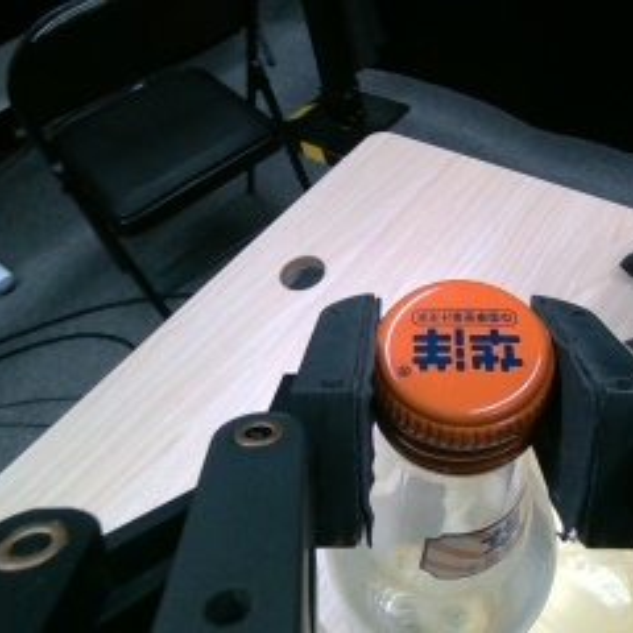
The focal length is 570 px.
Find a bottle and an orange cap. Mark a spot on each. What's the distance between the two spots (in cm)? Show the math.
Bottle: at (478, 520), depth ≈ 9.8 cm
Orange cap: at (465, 349), depth ≈ 9.0 cm
Offset across the image ≈ 3.0 cm
Depth offset = 9.8 − 9.0 = 0.8 cm
Total distance = √(offset across the image² + depth offset²) = √(3.0² + 0.8²) = 3.1 cm
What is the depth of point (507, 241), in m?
0.601
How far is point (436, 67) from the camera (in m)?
1.638
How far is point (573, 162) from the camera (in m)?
1.479
